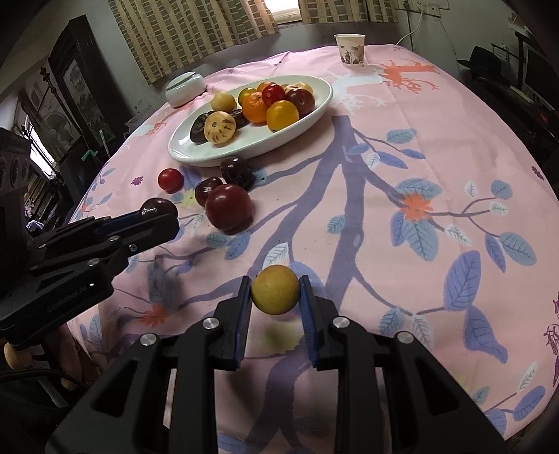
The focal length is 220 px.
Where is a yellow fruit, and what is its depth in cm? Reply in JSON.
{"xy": [275, 288], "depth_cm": 10.6}
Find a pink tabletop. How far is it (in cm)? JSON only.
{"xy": [436, 139], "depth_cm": 17.7}
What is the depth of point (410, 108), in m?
0.218
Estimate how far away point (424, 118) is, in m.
0.201
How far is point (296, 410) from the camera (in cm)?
7.8
